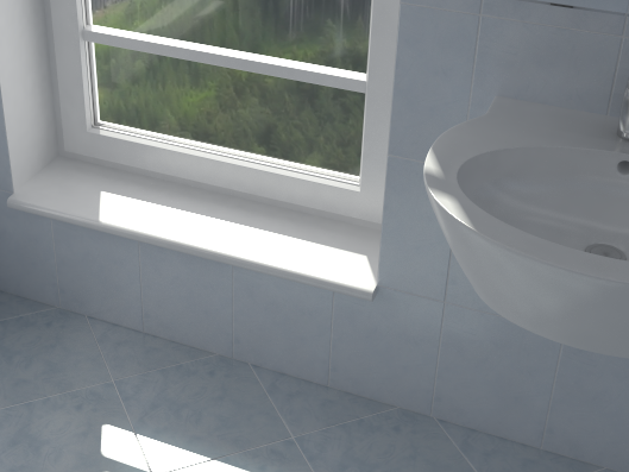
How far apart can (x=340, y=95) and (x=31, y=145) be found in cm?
83

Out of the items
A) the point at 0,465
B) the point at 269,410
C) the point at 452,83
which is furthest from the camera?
the point at 269,410

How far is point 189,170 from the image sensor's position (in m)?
2.64

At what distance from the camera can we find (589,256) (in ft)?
5.26

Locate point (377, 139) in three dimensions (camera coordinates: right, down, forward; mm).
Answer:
(142, -220, 2406)

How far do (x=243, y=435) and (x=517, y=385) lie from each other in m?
0.62

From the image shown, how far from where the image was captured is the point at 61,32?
2562 mm

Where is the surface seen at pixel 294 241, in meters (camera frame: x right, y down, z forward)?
(-0.05, 0.01, 2.50)

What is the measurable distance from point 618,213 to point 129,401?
1230mm

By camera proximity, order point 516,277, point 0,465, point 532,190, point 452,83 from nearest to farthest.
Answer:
1. point 516,277
2. point 532,190
3. point 452,83
4. point 0,465

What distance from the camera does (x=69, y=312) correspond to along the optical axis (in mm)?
2781

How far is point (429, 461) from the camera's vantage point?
2.40 meters

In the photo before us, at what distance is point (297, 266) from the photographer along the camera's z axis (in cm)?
242

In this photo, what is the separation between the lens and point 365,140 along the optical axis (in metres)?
2.42

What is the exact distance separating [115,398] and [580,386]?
3.48 ft

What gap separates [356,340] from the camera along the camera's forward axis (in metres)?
2.48

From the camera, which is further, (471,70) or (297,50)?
(297,50)

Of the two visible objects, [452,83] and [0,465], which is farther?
[0,465]

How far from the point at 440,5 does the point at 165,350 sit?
3.85ft

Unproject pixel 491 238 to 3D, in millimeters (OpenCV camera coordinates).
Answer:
(267, 3, 1624)

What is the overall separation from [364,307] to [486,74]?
25.7 inches

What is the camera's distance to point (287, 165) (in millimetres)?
2550
